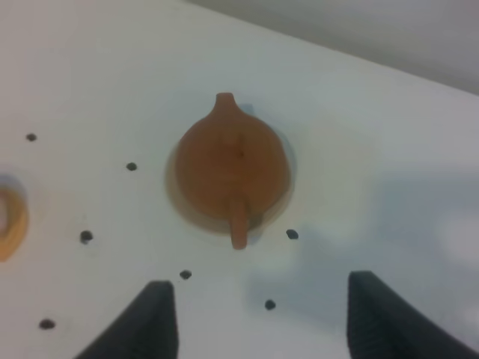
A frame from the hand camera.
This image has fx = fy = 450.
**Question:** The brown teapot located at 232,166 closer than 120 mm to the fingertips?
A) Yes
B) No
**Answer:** B) No

